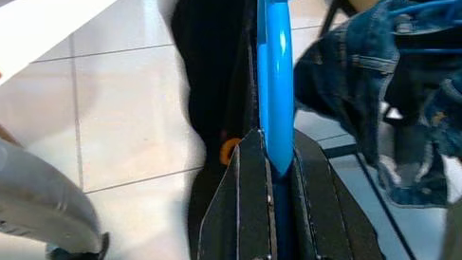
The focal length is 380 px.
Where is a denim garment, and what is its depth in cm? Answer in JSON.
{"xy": [457, 94], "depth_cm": 41.8}
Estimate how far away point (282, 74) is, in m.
0.086
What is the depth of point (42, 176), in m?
0.520
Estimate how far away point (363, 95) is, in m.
0.449
